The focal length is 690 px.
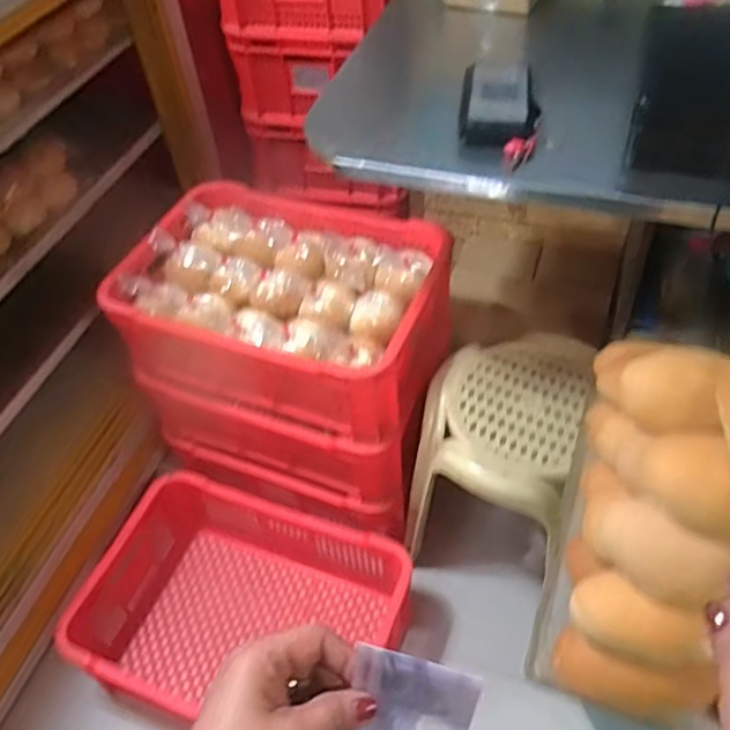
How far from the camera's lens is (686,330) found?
3.951 feet

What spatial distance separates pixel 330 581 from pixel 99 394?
566 millimetres

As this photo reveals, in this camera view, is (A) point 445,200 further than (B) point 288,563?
Yes

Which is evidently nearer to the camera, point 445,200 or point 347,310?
point 347,310

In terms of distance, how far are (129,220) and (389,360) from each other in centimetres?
65.5

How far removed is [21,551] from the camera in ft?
3.949

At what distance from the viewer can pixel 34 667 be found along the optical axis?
1207 mm

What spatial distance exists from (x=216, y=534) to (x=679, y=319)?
94.1cm

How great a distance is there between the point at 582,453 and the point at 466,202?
77.3cm

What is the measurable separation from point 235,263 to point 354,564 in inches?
23.08

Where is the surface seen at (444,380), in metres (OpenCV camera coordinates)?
(0.125, 0.025, 1.099)

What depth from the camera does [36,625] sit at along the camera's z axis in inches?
46.95

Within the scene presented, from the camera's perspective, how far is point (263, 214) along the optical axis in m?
1.226

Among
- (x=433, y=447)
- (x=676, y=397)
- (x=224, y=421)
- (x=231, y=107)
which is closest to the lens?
(x=676, y=397)

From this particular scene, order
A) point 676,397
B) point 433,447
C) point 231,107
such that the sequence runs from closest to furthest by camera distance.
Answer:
point 676,397 → point 433,447 → point 231,107

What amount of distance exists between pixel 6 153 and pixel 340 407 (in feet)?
2.121

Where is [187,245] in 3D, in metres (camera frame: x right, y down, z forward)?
(-0.306, -0.207, 1.198)

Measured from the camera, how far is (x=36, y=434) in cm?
124.2

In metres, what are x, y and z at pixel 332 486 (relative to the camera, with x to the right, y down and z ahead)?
(-0.058, 0.214, 1.220)

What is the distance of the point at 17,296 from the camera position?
1132 mm

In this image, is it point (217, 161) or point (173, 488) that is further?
point (217, 161)

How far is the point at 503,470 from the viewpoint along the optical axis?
997 mm

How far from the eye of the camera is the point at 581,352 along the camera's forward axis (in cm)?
112.0
